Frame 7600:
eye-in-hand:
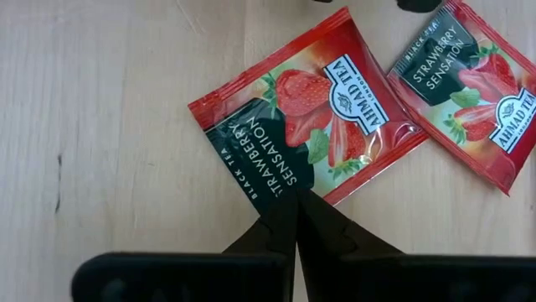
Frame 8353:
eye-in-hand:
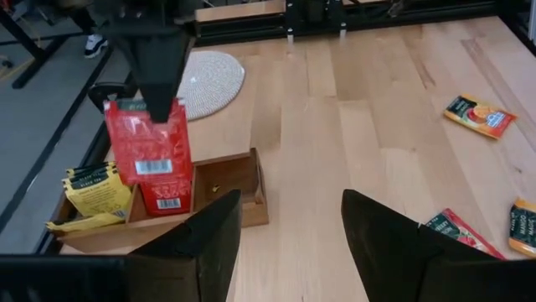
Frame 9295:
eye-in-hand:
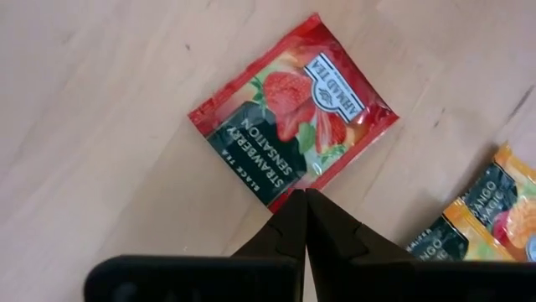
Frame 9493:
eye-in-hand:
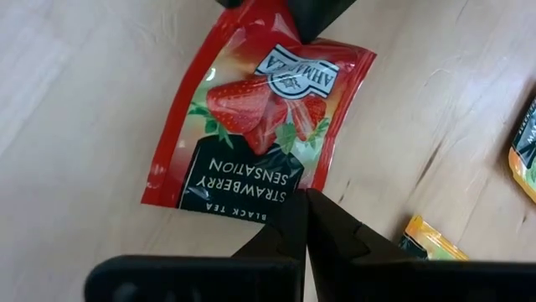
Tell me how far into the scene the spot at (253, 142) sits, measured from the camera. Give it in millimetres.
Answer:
The scene depth at the spot at (253, 142) is 111 mm.
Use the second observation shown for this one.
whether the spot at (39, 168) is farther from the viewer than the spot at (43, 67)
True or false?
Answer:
False
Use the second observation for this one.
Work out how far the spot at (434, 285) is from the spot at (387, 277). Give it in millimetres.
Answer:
Measured point to point, the spot at (434, 285) and the spot at (387, 277) are 19 mm apart.
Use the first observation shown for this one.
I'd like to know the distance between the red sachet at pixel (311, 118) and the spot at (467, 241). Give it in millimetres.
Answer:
A straight line from the red sachet at pixel (311, 118) to the spot at (467, 241) would be 86 mm long.
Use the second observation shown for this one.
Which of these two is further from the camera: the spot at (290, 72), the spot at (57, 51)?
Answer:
For the spot at (290, 72) versus the spot at (57, 51), the deeper object is the spot at (57, 51).
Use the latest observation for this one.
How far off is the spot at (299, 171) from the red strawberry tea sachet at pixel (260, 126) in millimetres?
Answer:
As the crow flies, the red strawberry tea sachet at pixel (260, 126) to the spot at (299, 171) is 25 mm.
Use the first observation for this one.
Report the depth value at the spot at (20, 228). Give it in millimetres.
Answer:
The distance between the camera and the spot at (20, 228) comes out to 91 mm.
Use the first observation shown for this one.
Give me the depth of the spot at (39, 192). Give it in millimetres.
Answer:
Relative to the camera, the spot at (39, 192) sits at a depth of 92 mm.
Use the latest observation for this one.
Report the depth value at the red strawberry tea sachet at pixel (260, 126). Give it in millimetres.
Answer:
In camera coordinates, the red strawberry tea sachet at pixel (260, 126) has a depth of 111 mm.
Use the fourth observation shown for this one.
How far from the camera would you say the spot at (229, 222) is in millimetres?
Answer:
The spot at (229, 222) has a depth from the camera of 116 mm.
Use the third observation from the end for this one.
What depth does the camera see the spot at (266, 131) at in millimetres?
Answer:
Relative to the camera, the spot at (266, 131) sits at a depth of 429 mm.
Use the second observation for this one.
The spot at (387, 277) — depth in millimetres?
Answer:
The spot at (387, 277) appears at a camera distance of 75 mm.
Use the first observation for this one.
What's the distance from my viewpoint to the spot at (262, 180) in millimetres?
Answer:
From the look of it, the spot at (262, 180) is 102 mm from the camera.
